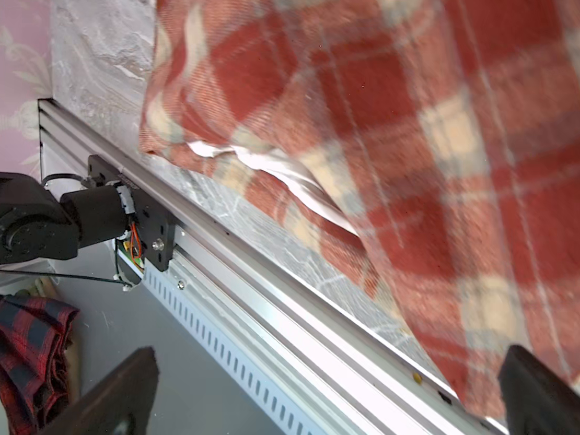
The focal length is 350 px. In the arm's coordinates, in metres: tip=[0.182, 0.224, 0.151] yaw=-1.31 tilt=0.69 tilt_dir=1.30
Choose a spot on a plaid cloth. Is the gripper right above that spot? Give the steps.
Plaid cloth: at (526, 46)
Going straight down, the gripper lands at: (449, 244)
Gap right in the picture ~ 0.030 m
Gap up in the picture ~ 0.092 m
Picture right, in the arm's axes = (cos(yaw), sin(yaw)) = (cos(-1.31), sin(-1.31)) = (0.258, -0.966)
Picture up, in the arm's axes = (-sin(yaw), cos(yaw)) = (0.966, 0.258)
Move = gap right * picture right + gap up * picture up = 0.030 * (0.258, -0.966) + 0.092 * (0.966, 0.258) = (0.097, -0.005) m
Goal = tip + move = (0.182, 0.224) + (0.097, -0.005) = (0.279, 0.219) m
Length of the move = sqrt(0.097**2 + (-0.005)**2) = 0.097 m
Lined up (within 0.02 m)? 0.097 >= 0.02, so no
